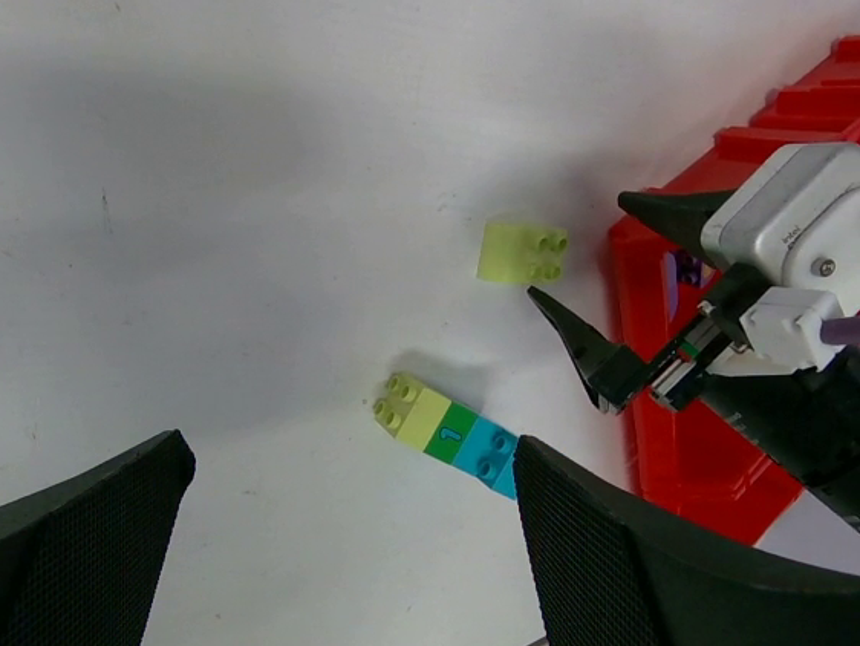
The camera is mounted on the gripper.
As seen in the picture, which way should the gripper move horizontally to make room between itself and the green lego @ <521, 253>? Return JSON. Answer: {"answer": "left"}
From the wrist camera's view, toward which side should the green brick @ <443, 447> be moved to get in line with the gripper? Return JSON. Answer: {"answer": "left"}
On the screen, to get to the green lego @ <521, 253>, which vertical direction does the green brick @ <443, 447> need to take? Return JSON. Answer: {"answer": "up"}
